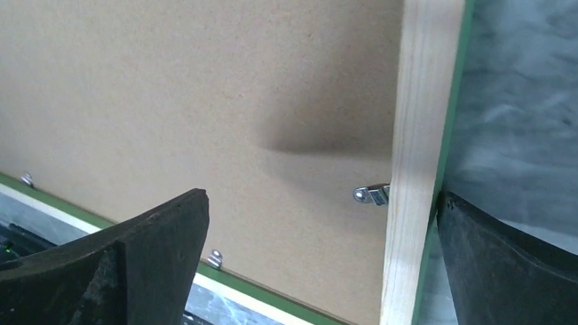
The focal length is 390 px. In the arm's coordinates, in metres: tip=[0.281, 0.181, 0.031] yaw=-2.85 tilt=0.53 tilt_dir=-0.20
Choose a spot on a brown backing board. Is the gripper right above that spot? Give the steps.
Brown backing board: pixel (175, 64)
Going straight down, the gripper lands at: (343, 168)
Offset right in the picture: about -0.084 m
Offset up in the picture: about 0.032 m
Picture right, in the arm's axes = (cos(yaw), sin(yaw)) = (cos(-2.85), sin(-2.85)) = (-0.958, -0.287)
Picture up, in the arm's axes = (-sin(yaw), cos(yaw)) = (0.287, -0.958)
Move = offset right * picture right + offset up * picture up = -0.084 * (-0.958, -0.287) + 0.032 * (0.287, -0.958) = (0.090, -0.007) m
New position = tip + move = (0.281, 0.181) + (0.090, -0.007) = (0.371, 0.174) m
Length of the move = sqrt(0.090^2 + (-0.007)^2) = 0.090 m
Lined up (within 0.02 m)? 0.090 >= 0.02, so no
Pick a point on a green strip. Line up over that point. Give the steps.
Green strip: pixel (426, 250)
Going straight down, the gripper lands at: (343, 168)
Offset right in the picture: about 0.040 m
Offset up in the picture: about -0.029 m
Picture right, in the arm's axes = (cos(yaw), sin(yaw)) = (cos(-2.85), sin(-2.85)) = (-0.958, -0.287)
Picture up, in the arm's axes = (-sin(yaw), cos(yaw)) = (0.287, -0.958)
Move = offset right * picture right + offset up * picture up = 0.040 * (-0.958, -0.287) + (-0.029) * (0.287, -0.958) = (-0.047, 0.016) m
New position = tip + move = (0.281, 0.181) + (-0.047, 0.016) = (0.234, 0.197) m
Length of the move = sqrt((-0.047)^2 + 0.016^2) = 0.050 m
Lined up to begin with (within 0.02 m)? 0.050 >= 0.02, so no
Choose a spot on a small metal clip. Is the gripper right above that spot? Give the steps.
Small metal clip: pixel (368, 194)
Going straight down, the gripper lands at: (343, 168)
Offset right in the picture: about 0.013 m
Offset up in the picture: about -0.010 m
Picture right, in the arm's axes = (cos(yaw), sin(yaw)) = (cos(-2.85), sin(-2.85)) = (-0.958, -0.287)
Picture up, in the arm's axes = (-sin(yaw), cos(yaw)) = (0.287, -0.958)
Move = offset right * picture right + offset up * picture up = 0.013 * (-0.958, -0.287) + (-0.010) * (0.287, -0.958) = (-0.015, 0.006) m
New position = tip + move = (0.281, 0.181) + (-0.015, 0.006) = (0.266, 0.187) m
Length of the move = sqrt((-0.015)^2 + 0.006^2) = 0.016 m
Lined up (within 0.02 m)? 0.016 < 0.02, so yes
